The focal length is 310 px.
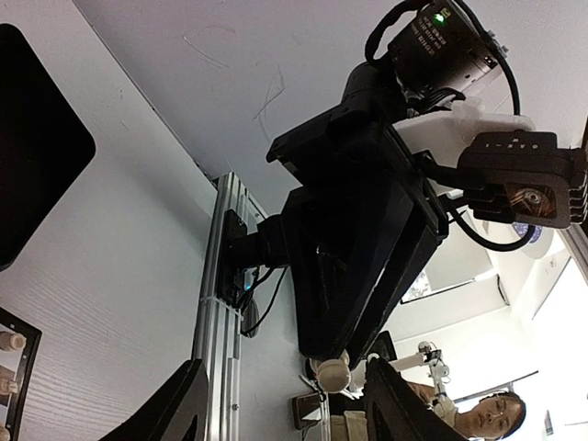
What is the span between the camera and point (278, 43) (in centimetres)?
47.0

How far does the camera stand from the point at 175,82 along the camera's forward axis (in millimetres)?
501

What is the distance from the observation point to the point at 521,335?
284.3 cm

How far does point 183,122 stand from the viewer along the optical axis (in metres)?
0.564

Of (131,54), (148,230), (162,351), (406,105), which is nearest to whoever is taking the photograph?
(406,105)

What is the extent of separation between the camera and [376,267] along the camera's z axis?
0.117 m

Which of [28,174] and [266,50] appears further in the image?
[266,50]

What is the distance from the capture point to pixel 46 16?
28.6 cm

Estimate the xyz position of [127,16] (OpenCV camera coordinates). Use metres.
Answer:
(-0.260, -0.328, 0.396)

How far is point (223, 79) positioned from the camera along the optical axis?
511 mm

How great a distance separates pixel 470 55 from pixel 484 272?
14.554 feet

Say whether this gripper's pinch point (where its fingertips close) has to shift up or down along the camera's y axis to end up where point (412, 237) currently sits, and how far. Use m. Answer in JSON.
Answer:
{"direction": "up", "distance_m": 0.042}

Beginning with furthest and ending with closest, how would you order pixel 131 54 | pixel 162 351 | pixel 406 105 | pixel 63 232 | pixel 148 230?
pixel 131 54, pixel 148 230, pixel 162 351, pixel 63 232, pixel 406 105

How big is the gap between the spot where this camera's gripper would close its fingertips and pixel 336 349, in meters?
0.025

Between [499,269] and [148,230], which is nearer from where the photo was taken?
[148,230]

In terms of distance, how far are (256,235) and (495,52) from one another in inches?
18.49

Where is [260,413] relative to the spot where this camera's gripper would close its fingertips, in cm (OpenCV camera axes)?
(-4.5, 31.1, 40.0)

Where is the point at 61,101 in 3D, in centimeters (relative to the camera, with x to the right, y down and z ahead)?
(-23.4, -11.9, 25.3)

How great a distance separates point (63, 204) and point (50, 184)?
4.6 cm

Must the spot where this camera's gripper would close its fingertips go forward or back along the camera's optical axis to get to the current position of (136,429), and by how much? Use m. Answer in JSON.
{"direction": "back", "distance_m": 0.040}

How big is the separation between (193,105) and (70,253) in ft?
1.190

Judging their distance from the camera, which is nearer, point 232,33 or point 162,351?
point 162,351

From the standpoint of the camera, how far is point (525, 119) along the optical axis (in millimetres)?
94

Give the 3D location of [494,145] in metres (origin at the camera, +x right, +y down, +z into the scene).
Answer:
(0.082, -0.027, 0.101)

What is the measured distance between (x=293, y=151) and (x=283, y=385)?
0.614 meters

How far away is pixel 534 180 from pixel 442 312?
419.4cm

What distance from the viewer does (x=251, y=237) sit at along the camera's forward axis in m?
0.558
